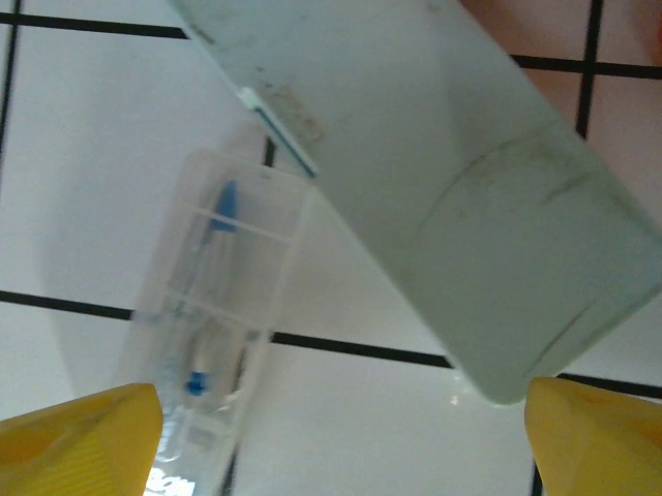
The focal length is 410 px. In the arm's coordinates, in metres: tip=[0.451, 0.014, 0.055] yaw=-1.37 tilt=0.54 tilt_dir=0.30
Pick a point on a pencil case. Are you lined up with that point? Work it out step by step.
Pencil case: at (222, 274)
Going straight down, the gripper lands at: (346, 366)
Error right in the image ≈ -0.042 m
Error up in the image ≈ 0.031 m
Image right, in the arm's axes = (cos(yaw), sin(yaw)) = (cos(-1.37), sin(-1.37)) = (0.199, -0.980)
Image up, in the arm's axes = (-sin(yaw), cos(yaw)) = (0.980, 0.199)
Move = error right * image right + error up * image up = -0.042 * (0.199, -0.980) + 0.031 * (0.980, 0.199) = (0.022, 0.047) m
Target = tip + move = (0.451, 0.014) + (0.022, 0.047) = (0.473, 0.061) m
Length of the move = sqrt(0.022^2 + 0.047^2) = 0.052 m
Lined up (within 0.02 m)? 0.052 >= 0.02, so no
